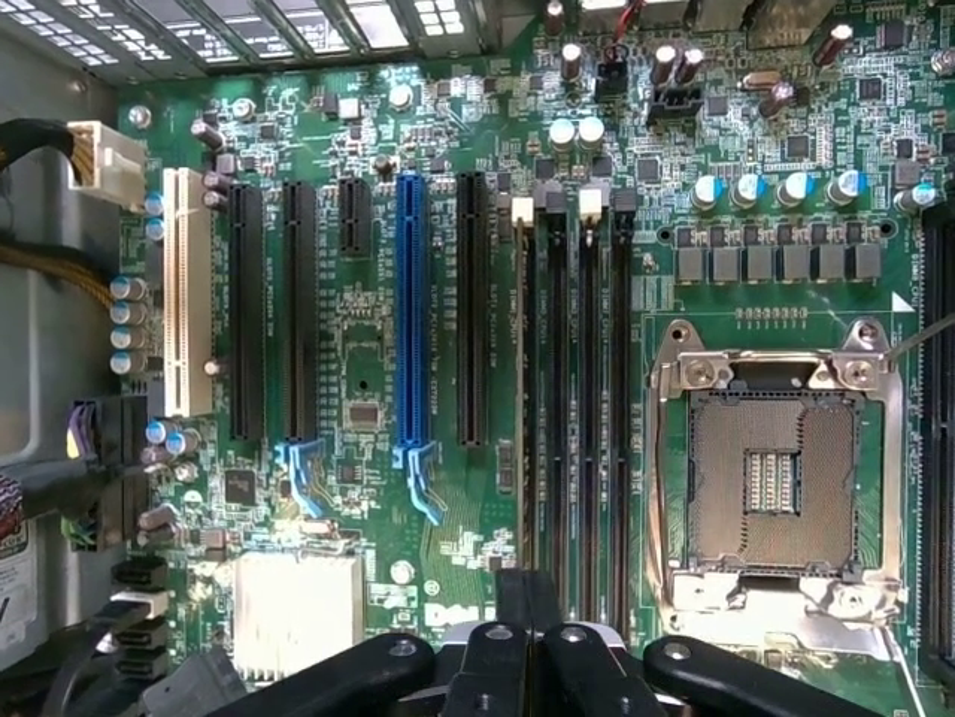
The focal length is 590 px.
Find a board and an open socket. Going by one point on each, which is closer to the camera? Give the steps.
Board: pixel (358, 344), depth ~ 20.8 cm
Open socket: pixel (776, 478), depth ~ 18.7 cm
Compare the depths: 18.7 < 20.8
Answer: open socket
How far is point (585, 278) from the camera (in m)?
0.19
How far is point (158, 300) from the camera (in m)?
0.22
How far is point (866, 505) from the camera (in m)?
0.18
